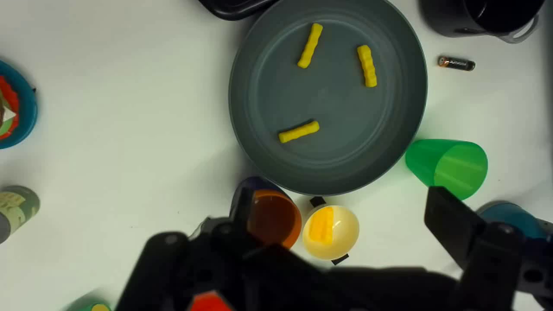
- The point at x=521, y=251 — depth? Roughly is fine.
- 100 mm
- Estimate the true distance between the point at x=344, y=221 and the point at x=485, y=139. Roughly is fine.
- 255 mm
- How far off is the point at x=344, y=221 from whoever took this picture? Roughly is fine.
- 454 mm
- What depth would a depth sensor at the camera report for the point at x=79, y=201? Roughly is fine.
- 385 mm
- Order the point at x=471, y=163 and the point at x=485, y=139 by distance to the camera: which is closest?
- the point at x=471, y=163
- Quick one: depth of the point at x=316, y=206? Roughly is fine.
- 452 mm
